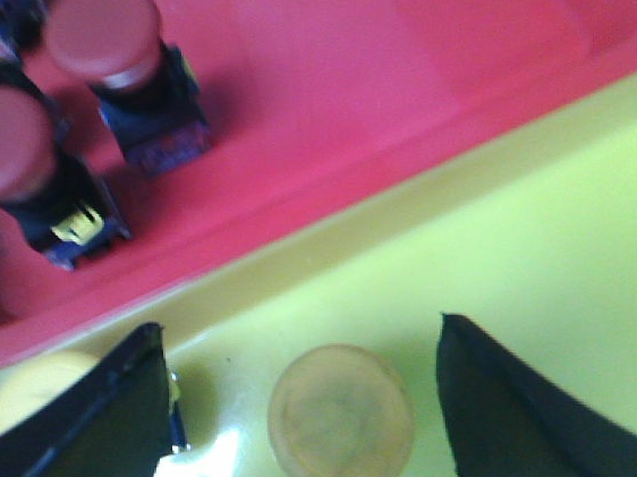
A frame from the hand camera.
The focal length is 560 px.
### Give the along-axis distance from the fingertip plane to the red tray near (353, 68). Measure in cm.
17.8 cm along the approach axis.

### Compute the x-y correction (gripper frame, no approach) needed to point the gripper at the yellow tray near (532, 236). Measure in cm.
Move the gripper 9.4 cm to the right and 2.2 cm down.

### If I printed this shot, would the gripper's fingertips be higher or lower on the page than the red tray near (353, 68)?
The gripper's fingertips are lower in the shot.

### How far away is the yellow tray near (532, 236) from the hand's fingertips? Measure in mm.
The gap is 153 mm.

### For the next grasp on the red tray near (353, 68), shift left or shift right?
Right, judging by the image.

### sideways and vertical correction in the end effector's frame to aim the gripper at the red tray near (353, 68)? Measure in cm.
The alignment correction needed for the red tray near (353, 68) in the gripper frame is 2.2 cm to the right and 4.0 cm up.

